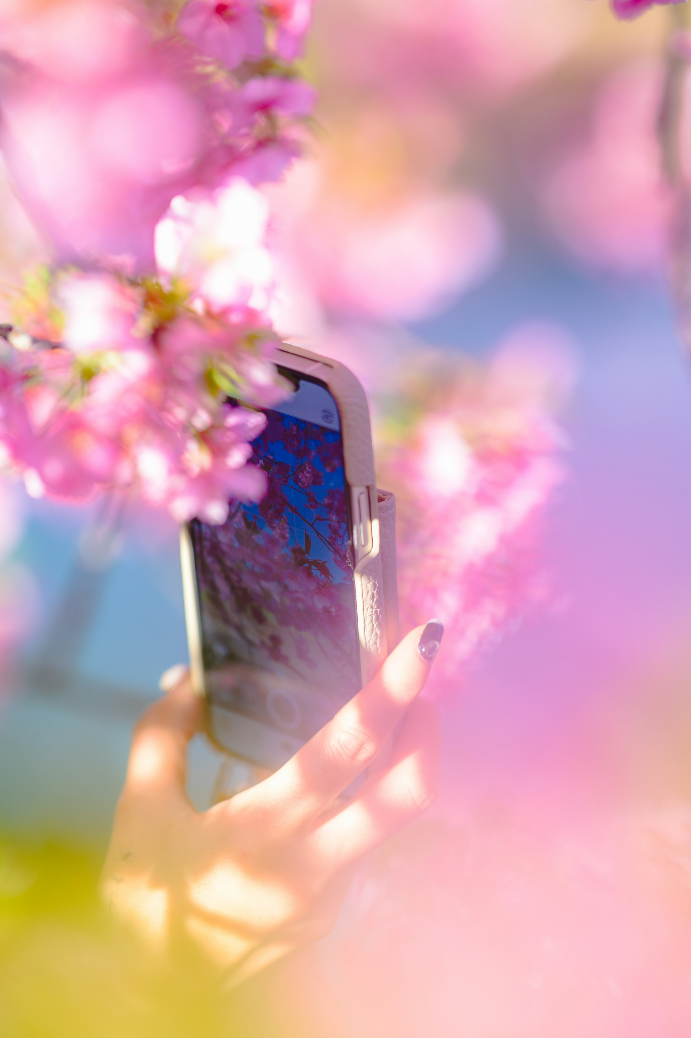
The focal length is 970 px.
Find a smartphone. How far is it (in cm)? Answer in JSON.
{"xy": [290, 574], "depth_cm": 34.1}
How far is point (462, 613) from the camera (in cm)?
40.6
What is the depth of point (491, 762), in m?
0.502
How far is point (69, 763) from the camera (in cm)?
50.9
